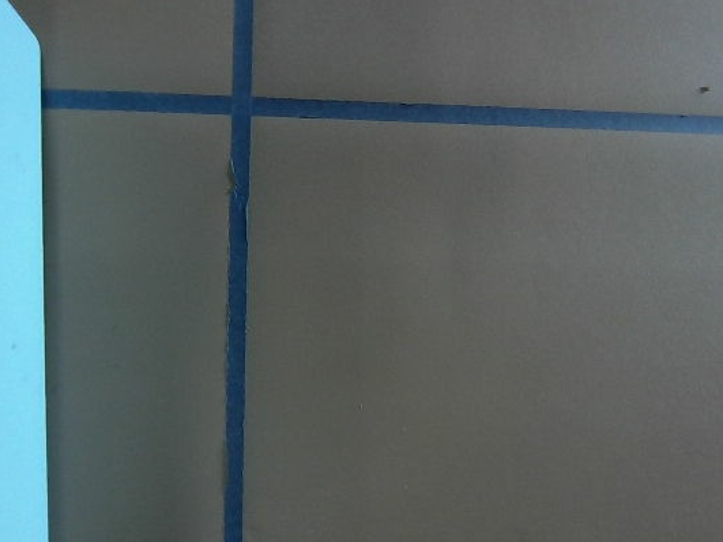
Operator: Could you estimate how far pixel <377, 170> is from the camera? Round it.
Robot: about 34cm
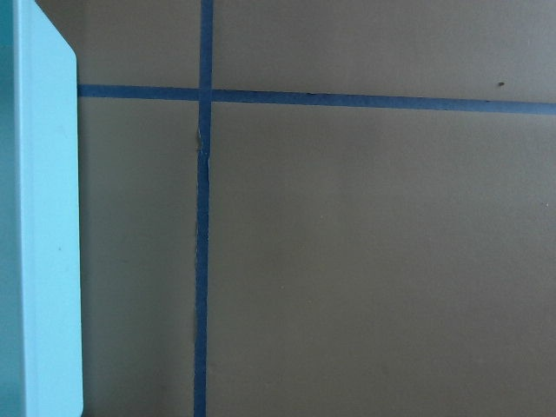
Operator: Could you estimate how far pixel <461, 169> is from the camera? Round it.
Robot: about 35cm
